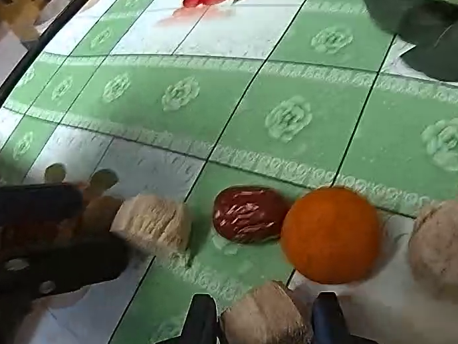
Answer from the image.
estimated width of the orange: 1.2 inches
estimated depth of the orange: 4.5 inches
